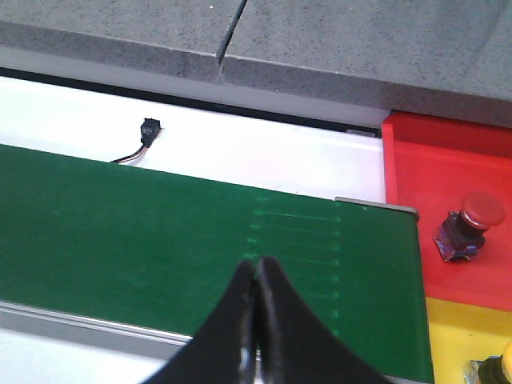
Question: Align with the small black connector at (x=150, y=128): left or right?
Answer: Left.

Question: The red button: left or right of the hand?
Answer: Right.

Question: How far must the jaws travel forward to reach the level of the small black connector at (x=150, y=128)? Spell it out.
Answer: Forty centimetres.

